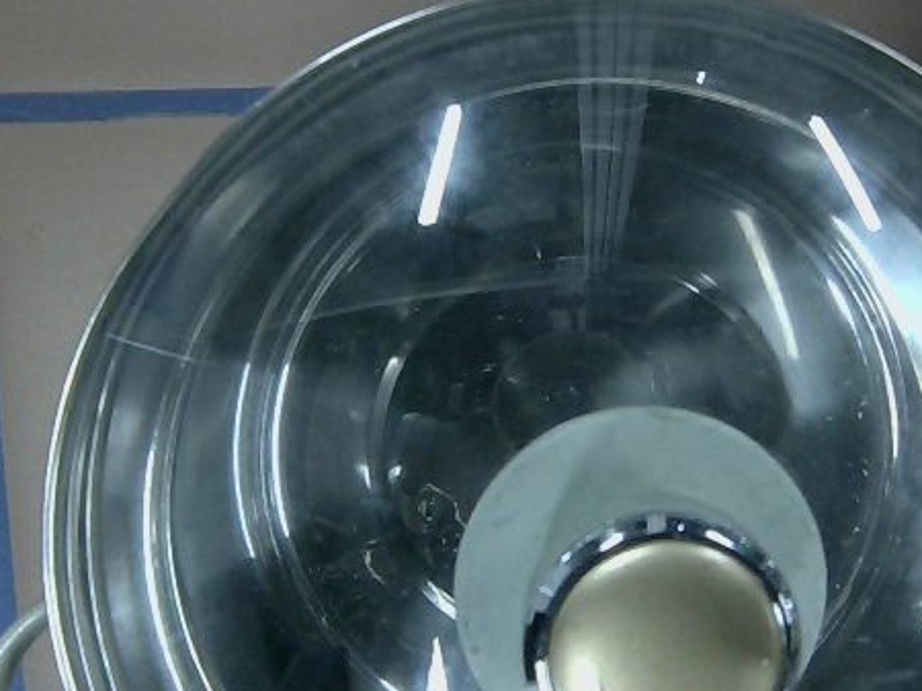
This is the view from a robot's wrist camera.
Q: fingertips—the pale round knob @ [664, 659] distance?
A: 0.016 m
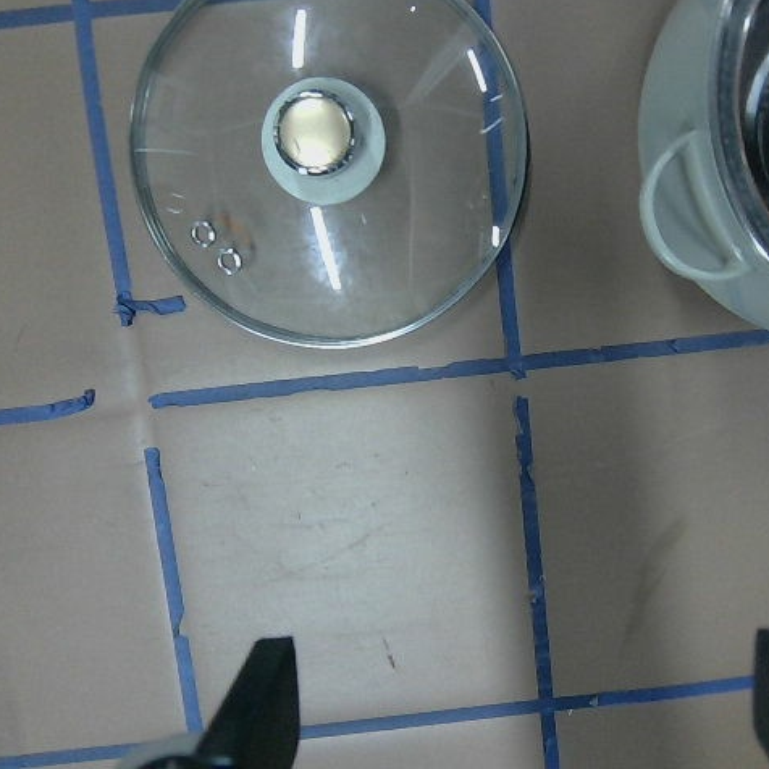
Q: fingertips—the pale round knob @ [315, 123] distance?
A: 0.322 m
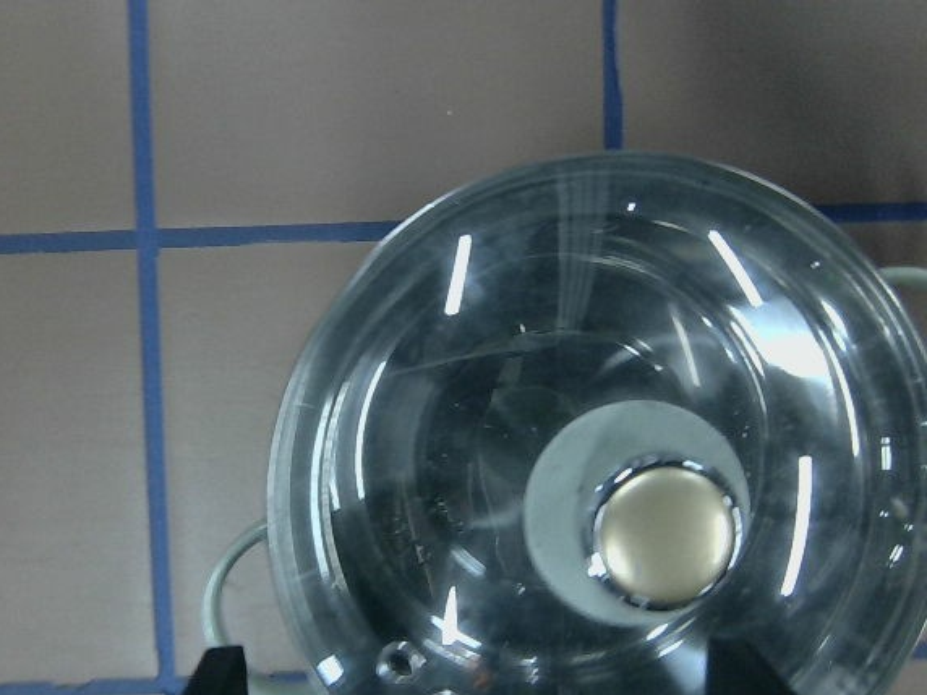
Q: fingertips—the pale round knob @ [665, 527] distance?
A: 0.074 m
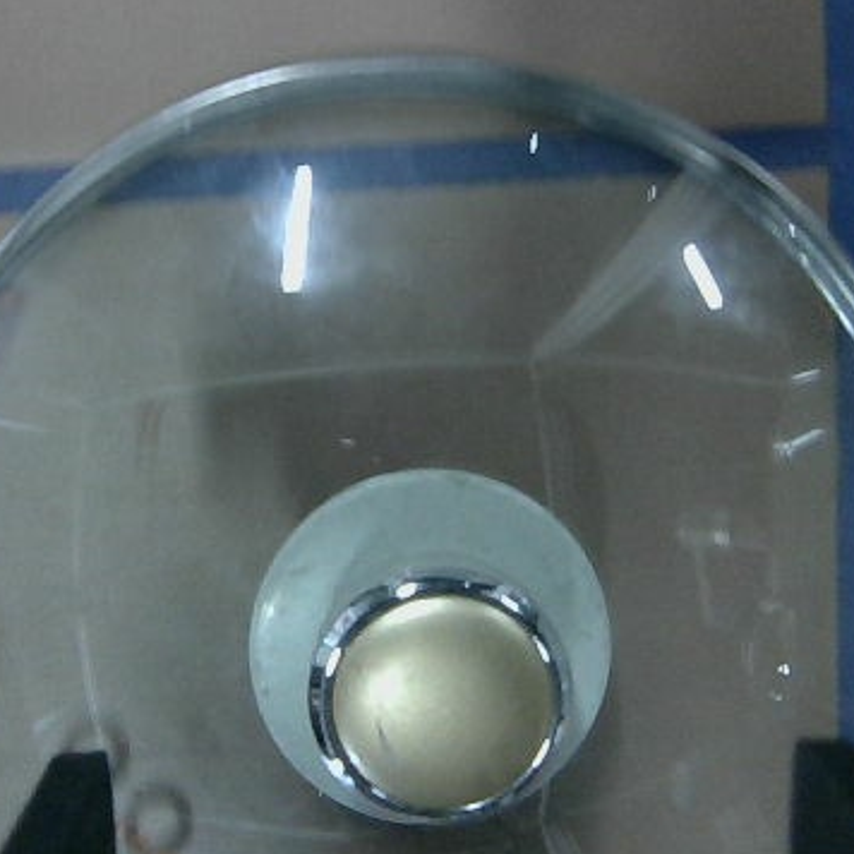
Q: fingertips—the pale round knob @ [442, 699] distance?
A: 0.025 m
